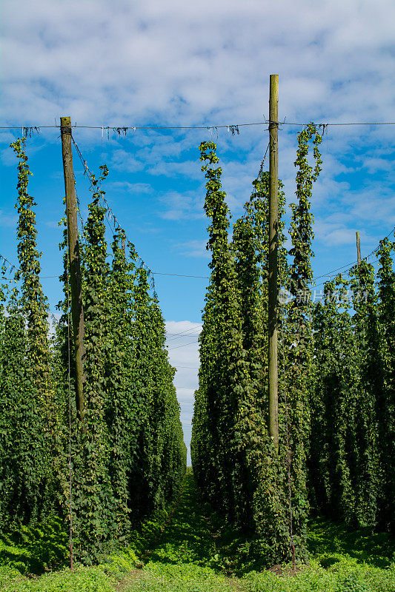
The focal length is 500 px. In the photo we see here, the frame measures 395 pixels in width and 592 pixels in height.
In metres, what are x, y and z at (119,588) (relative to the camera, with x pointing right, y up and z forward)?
(-1.78, -6.72, 11.52)

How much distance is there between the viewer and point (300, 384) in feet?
47.0

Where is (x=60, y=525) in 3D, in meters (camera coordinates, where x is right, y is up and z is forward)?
(-6.14, -10.27, 22.50)

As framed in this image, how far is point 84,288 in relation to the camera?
14750 mm

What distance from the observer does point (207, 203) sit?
16.6 m

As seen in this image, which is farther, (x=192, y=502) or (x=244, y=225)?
(x=192, y=502)

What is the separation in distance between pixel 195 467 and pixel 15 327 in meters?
53.5

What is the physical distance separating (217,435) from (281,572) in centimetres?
1018

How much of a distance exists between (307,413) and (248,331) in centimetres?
395

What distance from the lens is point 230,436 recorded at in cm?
1802

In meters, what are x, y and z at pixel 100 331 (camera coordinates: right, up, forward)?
(-2.68, -0.97, 13.88)

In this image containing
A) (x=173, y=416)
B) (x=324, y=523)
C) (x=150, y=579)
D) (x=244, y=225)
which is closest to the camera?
(x=150, y=579)

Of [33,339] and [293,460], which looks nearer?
[293,460]

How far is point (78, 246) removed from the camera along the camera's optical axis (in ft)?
41.5

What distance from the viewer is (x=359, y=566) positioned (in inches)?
525

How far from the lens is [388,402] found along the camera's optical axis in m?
17.9

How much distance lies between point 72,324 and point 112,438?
18.8 ft

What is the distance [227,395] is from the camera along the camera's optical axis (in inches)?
662

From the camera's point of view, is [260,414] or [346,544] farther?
[346,544]

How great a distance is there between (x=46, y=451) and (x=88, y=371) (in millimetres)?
10237

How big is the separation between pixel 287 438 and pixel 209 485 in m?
22.1

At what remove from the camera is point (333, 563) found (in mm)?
14375

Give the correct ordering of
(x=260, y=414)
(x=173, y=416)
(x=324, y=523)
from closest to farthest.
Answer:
(x=260, y=414), (x=324, y=523), (x=173, y=416)
